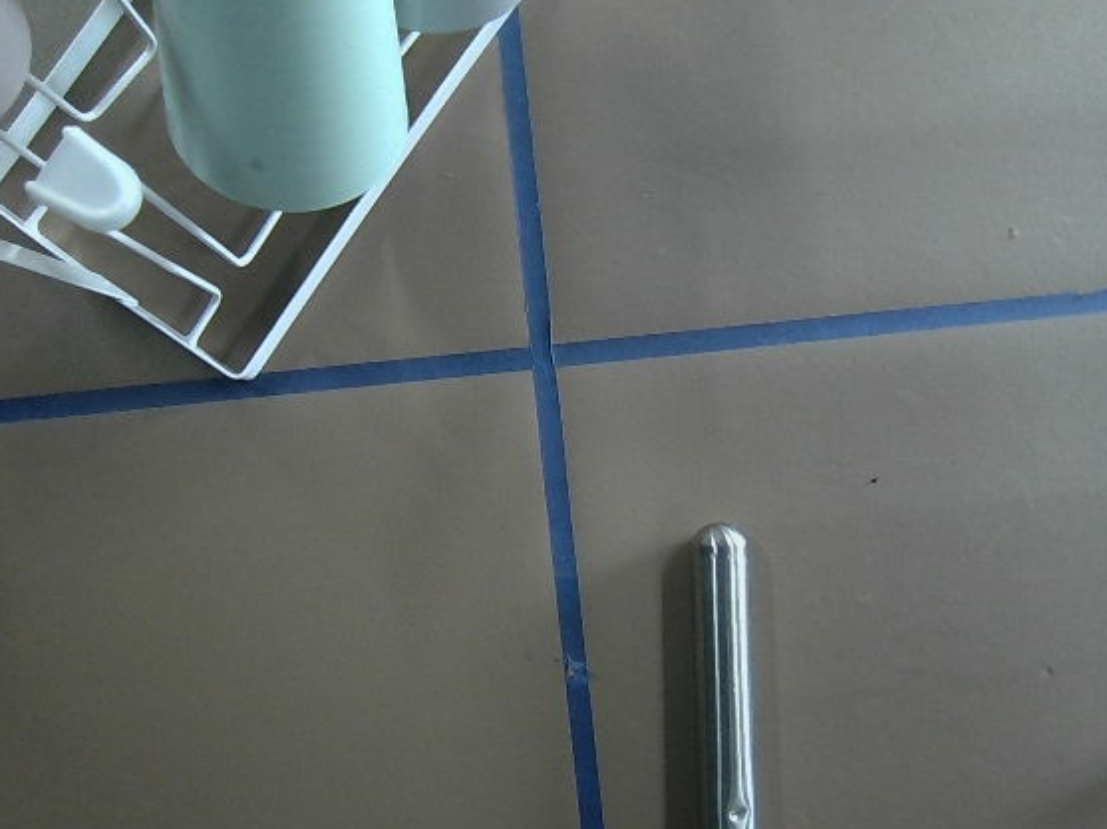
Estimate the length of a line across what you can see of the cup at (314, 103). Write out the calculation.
True span ≈ 7.0 cm
Edge pixels: (165, 103), (406, 103)
Apparent span = 406 − 165 = 241 px
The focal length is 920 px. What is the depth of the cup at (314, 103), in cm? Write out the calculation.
Distance = focal length × true span ÷ apparent span = 920 × 7.0 ÷ 241 = 26.7 cm
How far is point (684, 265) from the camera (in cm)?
38.8
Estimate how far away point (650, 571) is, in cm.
39.3
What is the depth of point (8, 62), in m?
0.296
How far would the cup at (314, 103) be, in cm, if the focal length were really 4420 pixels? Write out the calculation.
Distance = focal length × true span ÷ apparent span = 4420 × 7.0 ÷ 241 = 128.4 cm
